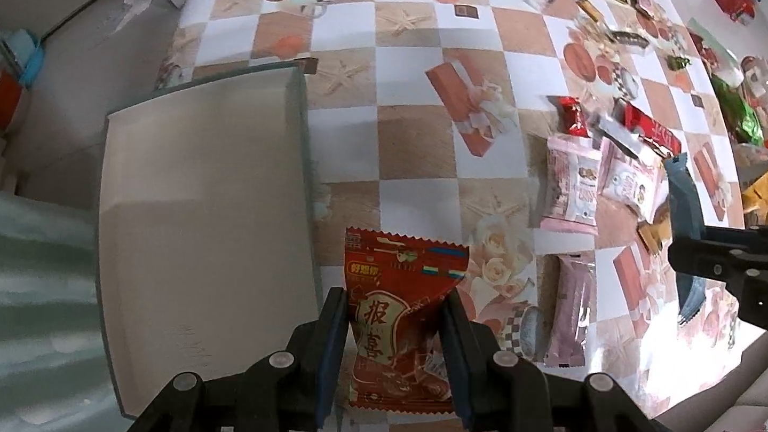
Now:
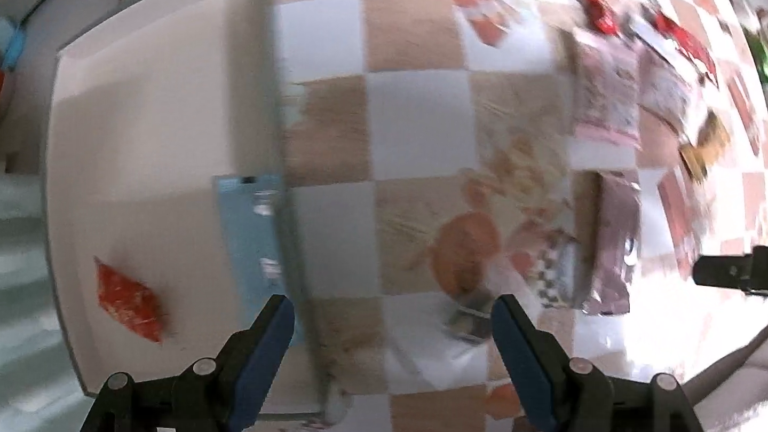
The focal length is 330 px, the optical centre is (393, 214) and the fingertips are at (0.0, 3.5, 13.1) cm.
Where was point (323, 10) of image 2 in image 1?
[344, 120]
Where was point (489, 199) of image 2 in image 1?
[469, 280]
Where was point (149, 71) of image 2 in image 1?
[195, 152]
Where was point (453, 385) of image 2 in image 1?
[438, 419]
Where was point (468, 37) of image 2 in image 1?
[459, 149]
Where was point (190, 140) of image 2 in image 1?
[234, 219]
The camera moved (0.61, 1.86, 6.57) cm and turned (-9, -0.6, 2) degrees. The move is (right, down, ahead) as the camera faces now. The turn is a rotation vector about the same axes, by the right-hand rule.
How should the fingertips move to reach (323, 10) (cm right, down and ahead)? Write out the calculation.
Same point in image 1: (344, 120)
Lens distortion: too large to triangulate
Estimated depth ~ 18.9 cm
Right of the camera ~ -4.8 cm
Down from the camera ~ -13.8 cm
Offset = (right, down, depth) - fingertips = (-4.8, -13.8, 18.9) - (0.0, 3.5, 13.1) = (-4.8, -17.3, 5.8) cm
Between the fingers? no
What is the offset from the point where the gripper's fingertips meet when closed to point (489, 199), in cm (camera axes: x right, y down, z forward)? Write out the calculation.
Same point in image 1: (469, 280)
Lens distortion: too large to triangulate
Estimated depth ~ 18.9 cm
Right of the camera ~ 5.7 cm
Down from the camera ~ -0.9 cm
Offset = (right, down, depth) - fingertips = (5.7, -0.9, 18.9) - (0.0, 3.5, 13.1) = (5.7, -4.4, 5.8) cm
Between the fingers? no
